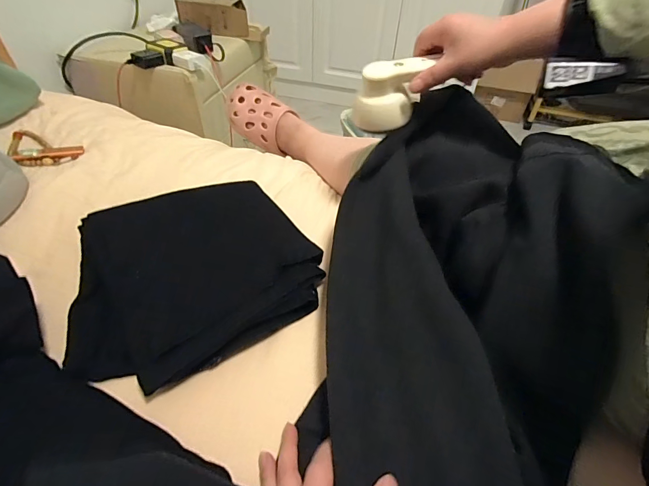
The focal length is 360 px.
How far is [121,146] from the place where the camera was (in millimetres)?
661

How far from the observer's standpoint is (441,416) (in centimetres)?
33.2

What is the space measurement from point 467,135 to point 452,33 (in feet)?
0.409

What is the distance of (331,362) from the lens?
1.190 ft

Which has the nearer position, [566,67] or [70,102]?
[566,67]

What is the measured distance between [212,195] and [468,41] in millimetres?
392

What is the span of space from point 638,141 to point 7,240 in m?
0.892

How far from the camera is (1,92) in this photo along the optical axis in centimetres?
67.5

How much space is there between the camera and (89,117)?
29.28 inches

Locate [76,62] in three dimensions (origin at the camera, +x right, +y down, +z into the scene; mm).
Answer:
(-679, -496, 974)

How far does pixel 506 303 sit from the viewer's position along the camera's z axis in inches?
13.62

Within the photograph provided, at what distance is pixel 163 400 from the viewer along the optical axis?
0.364 m

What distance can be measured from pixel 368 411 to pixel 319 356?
92 millimetres

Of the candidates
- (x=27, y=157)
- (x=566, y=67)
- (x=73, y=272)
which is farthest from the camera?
(x=27, y=157)

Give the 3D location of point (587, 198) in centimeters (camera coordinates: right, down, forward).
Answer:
(24.1, -4.1, 32.7)

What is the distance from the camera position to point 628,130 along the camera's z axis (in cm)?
51.2

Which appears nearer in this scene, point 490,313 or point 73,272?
point 490,313

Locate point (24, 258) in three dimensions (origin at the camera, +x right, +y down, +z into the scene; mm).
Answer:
(-418, 21, 495)

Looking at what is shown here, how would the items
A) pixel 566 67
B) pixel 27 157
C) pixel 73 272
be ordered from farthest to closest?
pixel 27 157
pixel 73 272
pixel 566 67

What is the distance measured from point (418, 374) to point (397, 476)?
0.090 metres

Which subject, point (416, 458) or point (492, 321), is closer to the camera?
point (416, 458)

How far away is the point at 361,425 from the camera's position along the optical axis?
0.330 meters

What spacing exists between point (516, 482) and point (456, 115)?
1.359 ft
